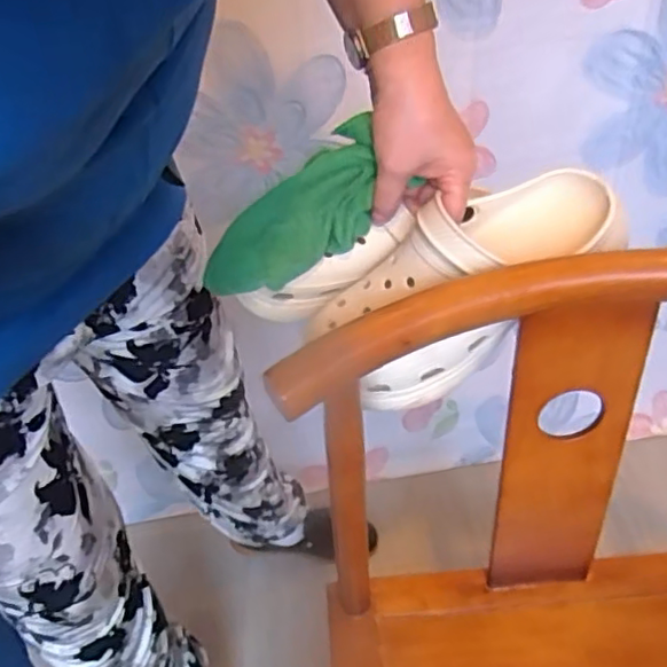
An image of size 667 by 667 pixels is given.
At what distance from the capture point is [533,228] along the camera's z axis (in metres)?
0.50

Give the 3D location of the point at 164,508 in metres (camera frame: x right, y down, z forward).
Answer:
(-0.267, 0.277, 1.075)

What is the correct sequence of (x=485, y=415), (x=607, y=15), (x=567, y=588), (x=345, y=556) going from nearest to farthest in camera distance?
(x=345, y=556) < (x=567, y=588) < (x=607, y=15) < (x=485, y=415)

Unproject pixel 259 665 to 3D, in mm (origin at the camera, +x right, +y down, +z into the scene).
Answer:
(-103, 461, 931)

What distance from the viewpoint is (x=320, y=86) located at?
858 mm

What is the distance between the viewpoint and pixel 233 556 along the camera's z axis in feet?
3.39

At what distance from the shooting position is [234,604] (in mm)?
983

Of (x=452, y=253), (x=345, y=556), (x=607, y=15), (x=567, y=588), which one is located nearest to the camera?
(x=452, y=253)

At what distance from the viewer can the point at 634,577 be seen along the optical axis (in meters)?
0.60

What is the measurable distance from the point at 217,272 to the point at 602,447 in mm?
315

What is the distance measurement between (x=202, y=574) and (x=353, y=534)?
0.55 metres

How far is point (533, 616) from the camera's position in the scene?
1.938 feet

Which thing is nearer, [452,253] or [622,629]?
[452,253]

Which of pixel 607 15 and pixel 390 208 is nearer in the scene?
pixel 390 208

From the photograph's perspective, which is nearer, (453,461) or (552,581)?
(552,581)

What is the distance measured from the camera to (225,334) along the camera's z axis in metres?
0.71

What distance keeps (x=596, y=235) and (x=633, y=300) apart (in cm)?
5.9

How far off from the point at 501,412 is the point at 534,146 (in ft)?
1.41

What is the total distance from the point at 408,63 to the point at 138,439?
80.4 centimetres

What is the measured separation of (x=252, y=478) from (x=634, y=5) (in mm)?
735

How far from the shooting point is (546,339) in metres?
0.47

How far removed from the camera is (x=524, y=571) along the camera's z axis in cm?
58.8

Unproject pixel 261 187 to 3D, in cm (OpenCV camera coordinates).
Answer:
(-9.3, -18.5, 90.9)
